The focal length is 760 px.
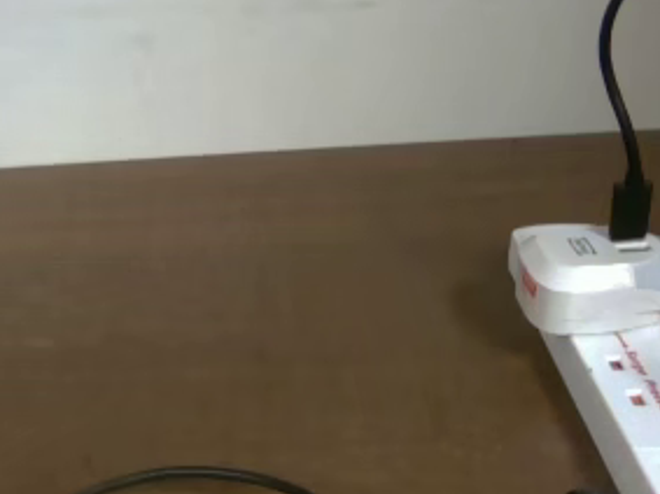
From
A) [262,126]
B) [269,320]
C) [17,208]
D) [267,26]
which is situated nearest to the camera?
[269,320]

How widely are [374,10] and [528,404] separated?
33.7cm

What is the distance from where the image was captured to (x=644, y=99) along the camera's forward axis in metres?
0.642

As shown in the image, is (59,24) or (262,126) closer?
(59,24)

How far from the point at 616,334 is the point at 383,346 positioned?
10.7 cm

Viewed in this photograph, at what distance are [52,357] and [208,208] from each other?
185 millimetres

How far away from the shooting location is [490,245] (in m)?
0.492

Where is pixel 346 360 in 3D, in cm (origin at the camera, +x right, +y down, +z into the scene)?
(0.7, 5.7, 39.3)

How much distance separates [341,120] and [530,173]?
14.9 cm

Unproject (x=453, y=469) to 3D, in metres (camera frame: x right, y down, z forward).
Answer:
(0.050, 0.093, 0.331)

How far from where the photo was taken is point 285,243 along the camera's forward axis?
495 millimetres

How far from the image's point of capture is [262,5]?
572 millimetres

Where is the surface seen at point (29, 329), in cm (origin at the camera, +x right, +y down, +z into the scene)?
(-17.1, 4.8, 41.0)

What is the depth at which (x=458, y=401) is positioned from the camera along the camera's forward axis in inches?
14.44

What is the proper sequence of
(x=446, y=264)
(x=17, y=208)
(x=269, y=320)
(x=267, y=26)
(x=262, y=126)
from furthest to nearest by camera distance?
(x=262, y=126) → (x=267, y=26) → (x=17, y=208) → (x=446, y=264) → (x=269, y=320)

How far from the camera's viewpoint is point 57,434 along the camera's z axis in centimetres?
33.9

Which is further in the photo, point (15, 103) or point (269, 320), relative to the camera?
point (15, 103)

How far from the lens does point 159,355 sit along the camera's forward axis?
393mm

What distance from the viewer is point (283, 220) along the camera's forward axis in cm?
52.1

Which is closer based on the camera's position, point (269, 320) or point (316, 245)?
point (269, 320)

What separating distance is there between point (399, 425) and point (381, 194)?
0.234 metres

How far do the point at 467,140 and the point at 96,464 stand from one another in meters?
0.420

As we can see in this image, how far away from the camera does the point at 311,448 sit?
0.338 metres
